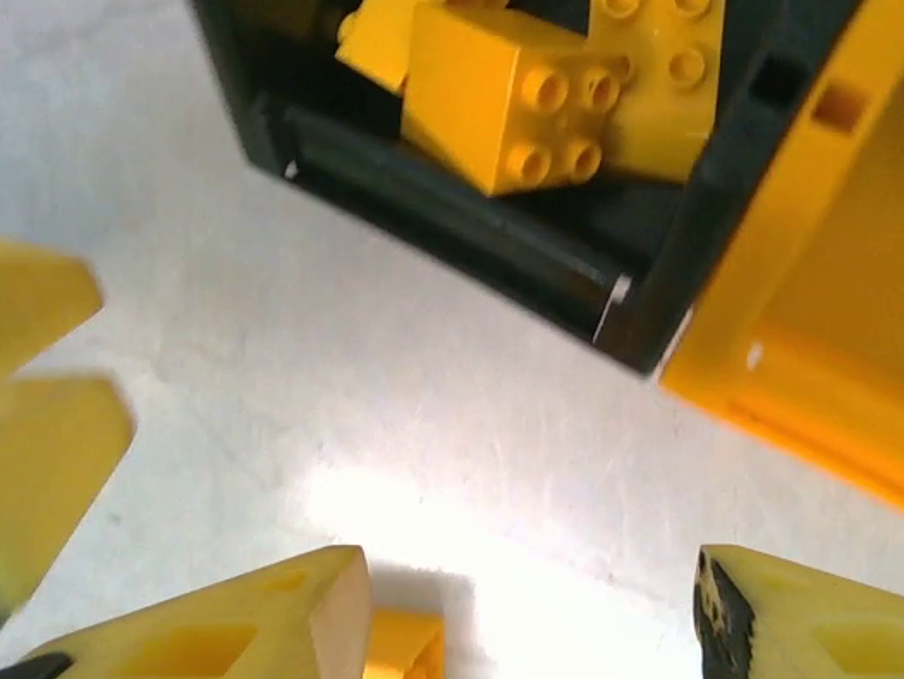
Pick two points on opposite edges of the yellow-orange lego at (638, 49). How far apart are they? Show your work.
Real size ≈ 3.0 cm
Edges: (592, 46), (719, 56)
Apparent size = √((719 - 592)² + (56 - 46)²) = 127 px
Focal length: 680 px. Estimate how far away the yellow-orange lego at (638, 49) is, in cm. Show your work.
Distance from the camera = focal length × real size / apparent size = 680 × 3.0 / 127 = 16.1 cm
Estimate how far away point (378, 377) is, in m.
0.21
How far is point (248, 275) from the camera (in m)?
0.22
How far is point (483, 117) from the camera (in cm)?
14.5
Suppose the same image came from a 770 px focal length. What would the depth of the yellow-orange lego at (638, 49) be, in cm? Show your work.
Distance from the camera = focal length × real size / apparent size = 770 × 3.0 / 127 = 18.2 cm
